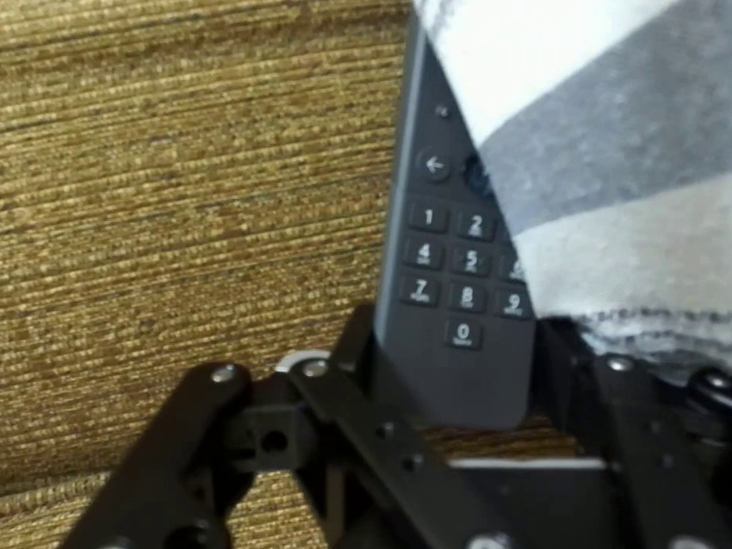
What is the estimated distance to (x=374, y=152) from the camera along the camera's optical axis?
0.171 metres

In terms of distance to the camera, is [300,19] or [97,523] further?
[300,19]

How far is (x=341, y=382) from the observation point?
11.7cm

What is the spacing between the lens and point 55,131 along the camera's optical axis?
0.158m

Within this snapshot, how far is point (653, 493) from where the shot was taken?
8.1 centimetres

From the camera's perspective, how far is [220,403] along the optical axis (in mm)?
107

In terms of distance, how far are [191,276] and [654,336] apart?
123 millimetres

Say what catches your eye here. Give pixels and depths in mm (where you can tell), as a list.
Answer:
- black remote [451, 255]: 146 mm
- gray striped pillow [664, 150]

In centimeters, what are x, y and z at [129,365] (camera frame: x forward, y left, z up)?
(17.2, 7.3, -2.8)

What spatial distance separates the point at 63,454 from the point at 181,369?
0.050 m

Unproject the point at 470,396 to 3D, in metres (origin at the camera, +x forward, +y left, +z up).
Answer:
(0.147, -0.026, -0.031)

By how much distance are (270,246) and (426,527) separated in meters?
0.111

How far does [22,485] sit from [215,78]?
14.7 centimetres

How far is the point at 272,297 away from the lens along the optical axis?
0.173 meters

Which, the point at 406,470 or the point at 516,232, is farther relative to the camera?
the point at 516,232

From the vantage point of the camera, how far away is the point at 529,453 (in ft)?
0.587

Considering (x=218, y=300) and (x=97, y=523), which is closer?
(x=97, y=523)

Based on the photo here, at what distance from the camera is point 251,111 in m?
0.164
